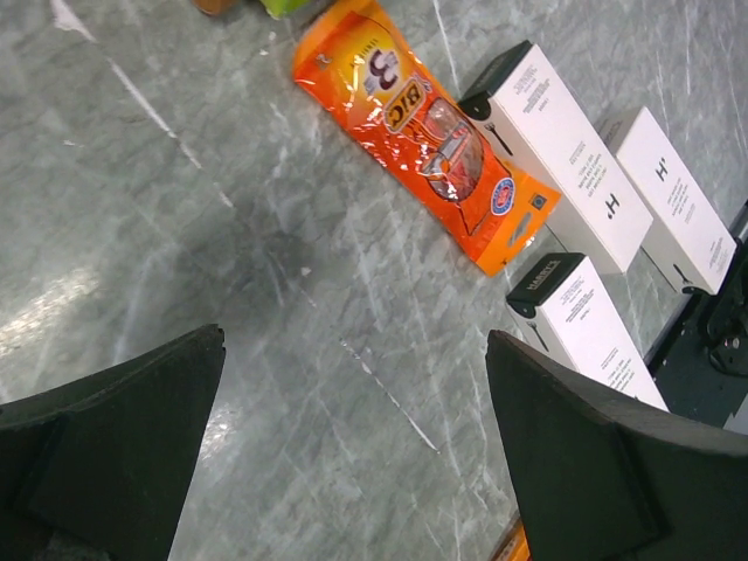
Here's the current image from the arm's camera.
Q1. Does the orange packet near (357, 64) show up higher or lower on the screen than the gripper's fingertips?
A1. higher

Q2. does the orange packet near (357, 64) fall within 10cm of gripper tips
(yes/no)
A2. no

